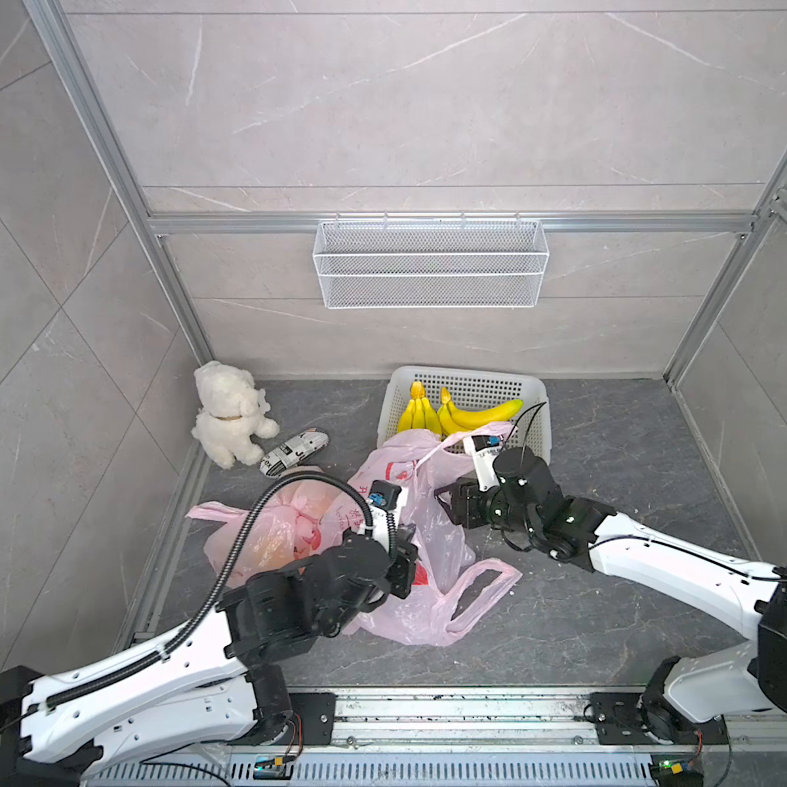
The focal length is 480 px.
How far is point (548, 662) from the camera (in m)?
0.808
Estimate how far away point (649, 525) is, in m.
0.969
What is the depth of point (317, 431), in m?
1.087
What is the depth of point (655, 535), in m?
0.540
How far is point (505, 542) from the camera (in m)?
0.721
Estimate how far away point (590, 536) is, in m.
0.570
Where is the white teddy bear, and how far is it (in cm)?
(231, 424), 99.4 cm
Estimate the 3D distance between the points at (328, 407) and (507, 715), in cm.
74.2
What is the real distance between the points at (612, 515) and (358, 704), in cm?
51.6
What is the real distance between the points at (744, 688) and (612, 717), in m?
0.298
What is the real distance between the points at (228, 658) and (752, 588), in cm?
50.1
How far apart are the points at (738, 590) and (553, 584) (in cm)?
46.3
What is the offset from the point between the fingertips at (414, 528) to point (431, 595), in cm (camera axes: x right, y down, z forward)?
2.6, 11.0, 3.1
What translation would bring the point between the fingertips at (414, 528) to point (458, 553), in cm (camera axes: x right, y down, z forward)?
7.2, 6.2, 8.9
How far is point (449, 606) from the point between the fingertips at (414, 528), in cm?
13.4
